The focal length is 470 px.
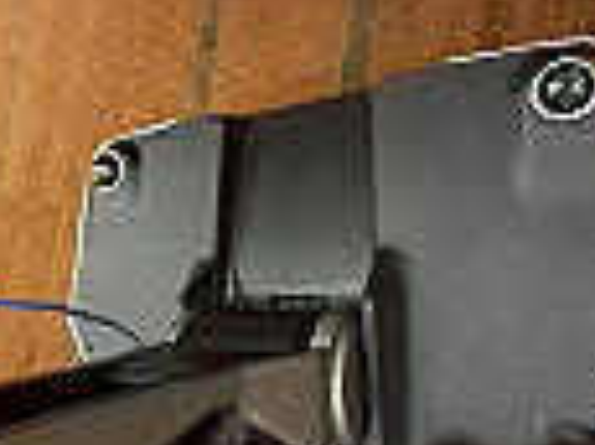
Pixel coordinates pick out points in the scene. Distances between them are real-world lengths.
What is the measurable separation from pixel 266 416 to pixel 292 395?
2.6 cm

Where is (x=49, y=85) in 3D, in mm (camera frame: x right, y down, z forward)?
(-588, -326, 1139)

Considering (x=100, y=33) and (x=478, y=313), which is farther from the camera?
(x=100, y=33)

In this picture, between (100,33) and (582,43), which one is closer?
(582,43)

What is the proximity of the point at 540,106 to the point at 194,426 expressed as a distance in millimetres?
361

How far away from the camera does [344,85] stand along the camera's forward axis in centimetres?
77.9

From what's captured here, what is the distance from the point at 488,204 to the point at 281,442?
0.26m

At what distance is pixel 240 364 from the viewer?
0.29 m

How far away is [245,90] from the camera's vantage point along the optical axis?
86.6cm

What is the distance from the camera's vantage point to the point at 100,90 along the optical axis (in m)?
1.05

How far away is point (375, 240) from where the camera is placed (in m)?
0.44

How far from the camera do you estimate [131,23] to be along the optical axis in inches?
40.51

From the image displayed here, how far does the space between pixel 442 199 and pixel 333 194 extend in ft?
0.42

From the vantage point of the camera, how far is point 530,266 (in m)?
0.38

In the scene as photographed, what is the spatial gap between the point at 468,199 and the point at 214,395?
272 millimetres

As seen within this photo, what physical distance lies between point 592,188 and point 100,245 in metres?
0.55

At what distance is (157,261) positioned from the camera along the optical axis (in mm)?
557

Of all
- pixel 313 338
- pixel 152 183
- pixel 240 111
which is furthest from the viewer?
pixel 240 111

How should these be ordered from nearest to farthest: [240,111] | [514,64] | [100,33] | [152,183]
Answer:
[514,64]
[152,183]
[240,111]
[100,33]

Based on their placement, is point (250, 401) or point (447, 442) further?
point (447, 442)

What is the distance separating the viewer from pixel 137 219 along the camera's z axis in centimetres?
58.7

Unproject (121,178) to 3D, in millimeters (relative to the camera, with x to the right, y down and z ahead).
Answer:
(-222, -56, 605)

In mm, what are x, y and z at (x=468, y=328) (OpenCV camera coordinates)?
(143, 89, 384)
